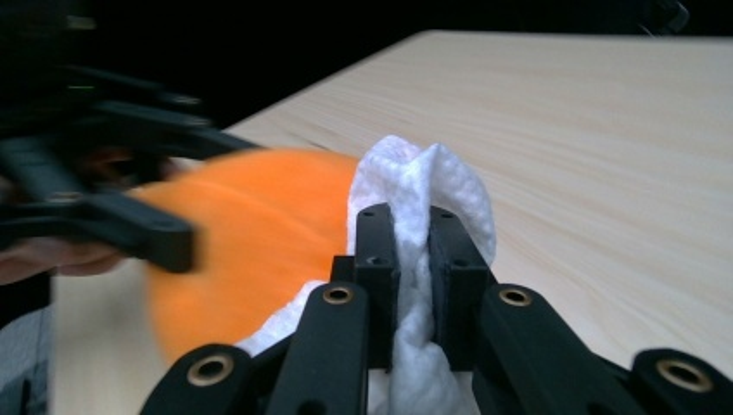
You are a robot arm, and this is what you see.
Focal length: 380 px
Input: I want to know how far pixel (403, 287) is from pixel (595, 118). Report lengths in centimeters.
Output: 29.9
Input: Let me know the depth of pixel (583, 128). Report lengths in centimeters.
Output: 30.0
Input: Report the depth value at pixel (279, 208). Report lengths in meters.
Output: 0.130
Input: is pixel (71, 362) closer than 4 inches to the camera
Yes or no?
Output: no
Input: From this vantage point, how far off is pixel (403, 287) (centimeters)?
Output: 8.6
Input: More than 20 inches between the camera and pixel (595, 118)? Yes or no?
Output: no
